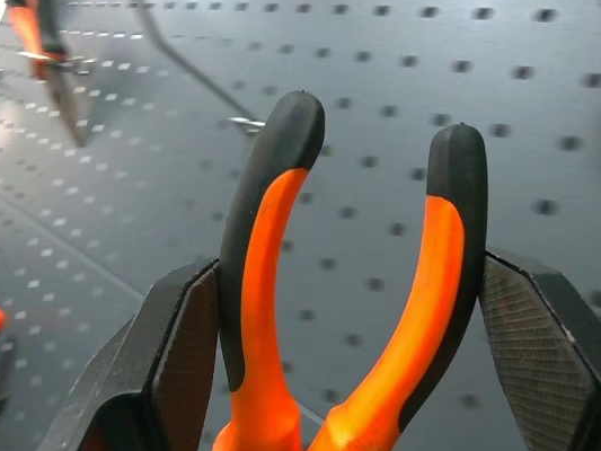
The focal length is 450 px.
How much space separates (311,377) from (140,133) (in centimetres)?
18.5

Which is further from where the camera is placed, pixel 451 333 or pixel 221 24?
pixel 221 24

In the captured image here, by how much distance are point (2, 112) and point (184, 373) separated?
1.405 feet

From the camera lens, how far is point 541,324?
0.071 metres

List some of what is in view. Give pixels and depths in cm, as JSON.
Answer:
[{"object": "pliers", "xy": [423, 283], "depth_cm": 8.7}]

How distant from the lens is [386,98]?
0.633 feet

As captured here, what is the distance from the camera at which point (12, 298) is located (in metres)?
0.311

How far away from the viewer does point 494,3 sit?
18.1 centimetres

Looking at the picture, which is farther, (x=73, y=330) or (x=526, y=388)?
(x=73, y=330)

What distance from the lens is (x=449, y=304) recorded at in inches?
3.36

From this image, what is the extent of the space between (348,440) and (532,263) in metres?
0.048

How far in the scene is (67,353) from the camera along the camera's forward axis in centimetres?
26.3

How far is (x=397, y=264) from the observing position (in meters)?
0.170

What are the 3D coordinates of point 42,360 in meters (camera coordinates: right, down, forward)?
(-0.160, 0.084, 0.274)

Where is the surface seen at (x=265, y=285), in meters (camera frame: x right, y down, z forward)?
(-0.007, 0.012, 0.088)

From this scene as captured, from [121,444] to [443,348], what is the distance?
0.058 m

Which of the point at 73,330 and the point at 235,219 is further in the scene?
the point at 73,330

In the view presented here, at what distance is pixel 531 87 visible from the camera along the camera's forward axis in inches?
6.49
